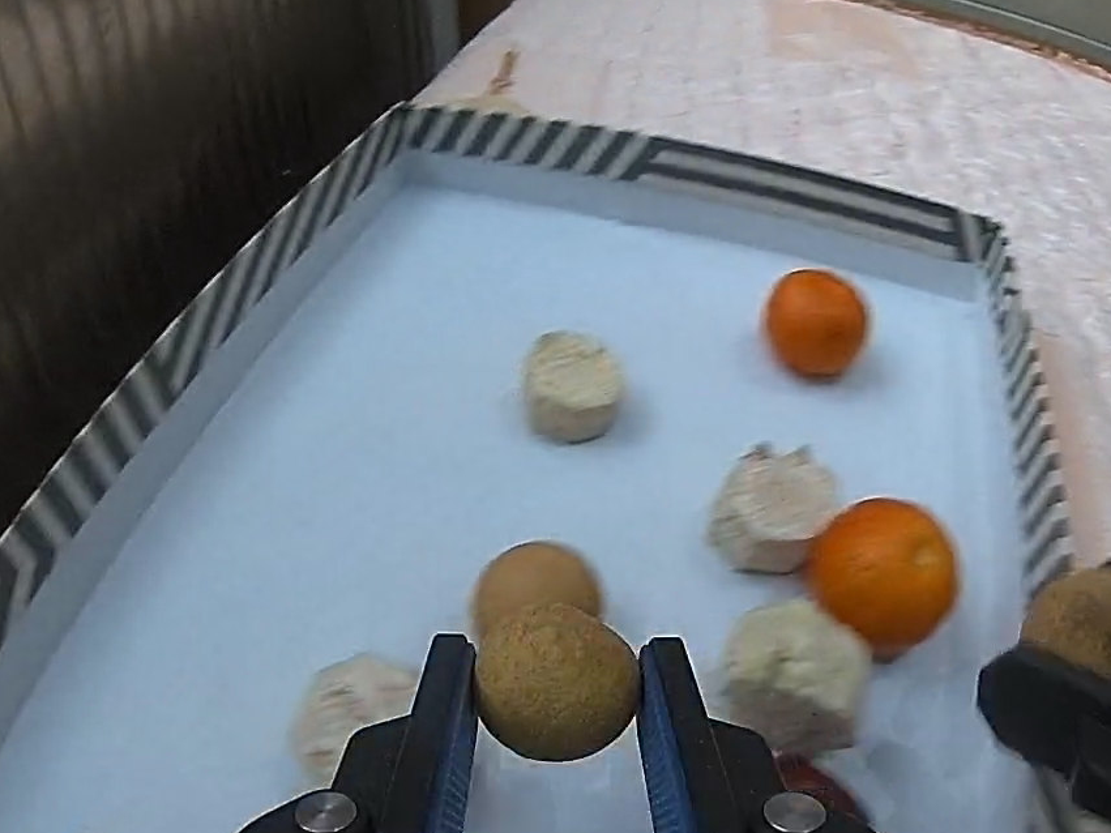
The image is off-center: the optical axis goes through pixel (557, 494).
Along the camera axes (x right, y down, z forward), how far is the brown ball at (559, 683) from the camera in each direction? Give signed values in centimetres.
(0.1, 2.9, 10.8)

